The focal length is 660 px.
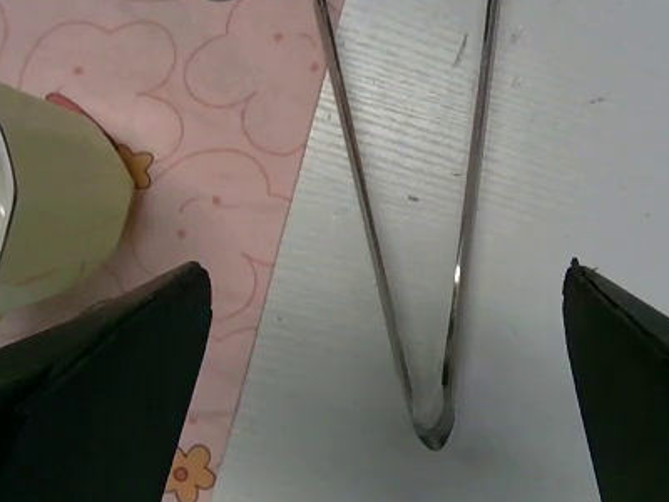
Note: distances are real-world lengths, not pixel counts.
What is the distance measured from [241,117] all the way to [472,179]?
4.12 inches

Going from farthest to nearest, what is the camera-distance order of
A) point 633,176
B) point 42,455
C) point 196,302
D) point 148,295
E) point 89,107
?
1. point 89,107
2. point 633,176
3. point 196,302
4. point 148,295
5. point 42,455

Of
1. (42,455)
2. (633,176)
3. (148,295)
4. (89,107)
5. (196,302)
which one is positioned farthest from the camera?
(89,107)

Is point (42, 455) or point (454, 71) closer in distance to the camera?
point (42, 455)

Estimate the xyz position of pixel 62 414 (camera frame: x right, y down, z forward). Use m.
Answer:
(-0.036, 0.022, 0.095)

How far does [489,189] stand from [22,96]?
18.0cm

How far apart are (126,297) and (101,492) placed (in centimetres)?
3.5

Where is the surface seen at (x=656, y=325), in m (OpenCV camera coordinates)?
(0.052, 0.012, 0.102)

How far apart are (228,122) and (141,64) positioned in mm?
46

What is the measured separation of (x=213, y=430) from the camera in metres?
0.30

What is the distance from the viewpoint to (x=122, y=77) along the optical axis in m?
0.29

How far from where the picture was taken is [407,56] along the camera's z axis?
28.3 centimetres

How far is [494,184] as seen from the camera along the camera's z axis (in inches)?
11.10

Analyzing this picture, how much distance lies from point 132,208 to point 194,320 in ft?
0.54

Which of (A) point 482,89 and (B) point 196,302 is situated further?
(A) point 482,89

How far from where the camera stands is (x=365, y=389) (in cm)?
29.2

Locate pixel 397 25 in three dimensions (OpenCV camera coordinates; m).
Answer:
(0.028, -0.099, 0.282)

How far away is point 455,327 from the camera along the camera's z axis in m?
0.29

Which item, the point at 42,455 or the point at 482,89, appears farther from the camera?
the point at 482,89

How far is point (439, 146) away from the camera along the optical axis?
0.930ft

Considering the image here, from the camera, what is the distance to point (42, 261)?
213mm

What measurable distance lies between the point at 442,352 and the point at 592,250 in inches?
3.16

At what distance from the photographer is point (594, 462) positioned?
0.407 ft
